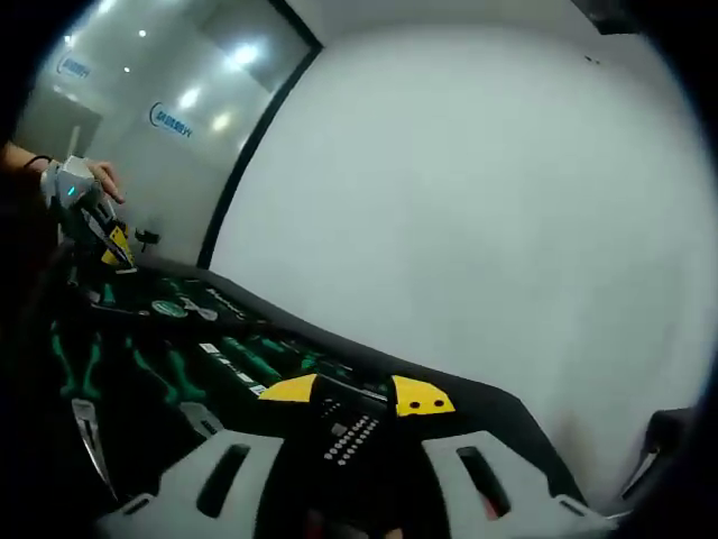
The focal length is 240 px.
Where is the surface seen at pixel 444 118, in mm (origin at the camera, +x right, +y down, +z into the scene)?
(282, -483, 614)

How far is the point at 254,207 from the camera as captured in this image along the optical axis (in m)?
0.888

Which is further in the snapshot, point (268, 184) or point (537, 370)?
point (268, 184)

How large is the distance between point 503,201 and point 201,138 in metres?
1.159

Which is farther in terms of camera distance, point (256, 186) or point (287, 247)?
point (256, 186)

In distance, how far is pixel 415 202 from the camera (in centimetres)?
61.1

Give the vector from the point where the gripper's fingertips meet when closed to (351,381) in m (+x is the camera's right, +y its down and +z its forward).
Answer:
(-0.017, 0.078, 0.132)

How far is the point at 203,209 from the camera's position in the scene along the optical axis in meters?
0.898

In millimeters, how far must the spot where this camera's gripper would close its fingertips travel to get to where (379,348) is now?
477

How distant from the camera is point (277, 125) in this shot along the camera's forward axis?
0.967 metres

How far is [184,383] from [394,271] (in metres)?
0.532

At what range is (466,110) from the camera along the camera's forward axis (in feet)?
1.927

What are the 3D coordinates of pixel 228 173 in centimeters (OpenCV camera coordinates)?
(-61.6, -45.7, 95.4)

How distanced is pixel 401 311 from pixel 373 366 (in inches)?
9.66

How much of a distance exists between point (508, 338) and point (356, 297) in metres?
0.407

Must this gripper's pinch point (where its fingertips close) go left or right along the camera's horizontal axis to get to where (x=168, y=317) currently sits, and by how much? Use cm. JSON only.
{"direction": "left", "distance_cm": 23.3}

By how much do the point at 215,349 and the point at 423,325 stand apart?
46.2 centimetres

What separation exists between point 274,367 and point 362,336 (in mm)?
398

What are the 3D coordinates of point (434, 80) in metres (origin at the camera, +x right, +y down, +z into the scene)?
(0.296, -0.718, 0.656)

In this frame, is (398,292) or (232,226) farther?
(232,226)

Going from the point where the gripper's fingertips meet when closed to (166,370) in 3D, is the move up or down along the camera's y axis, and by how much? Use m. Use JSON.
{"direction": "down", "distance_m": 0.024}

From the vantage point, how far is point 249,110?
909 millimetres

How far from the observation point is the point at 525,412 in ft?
0.962

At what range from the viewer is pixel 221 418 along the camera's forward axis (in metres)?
0.113

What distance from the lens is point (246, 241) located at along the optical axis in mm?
865
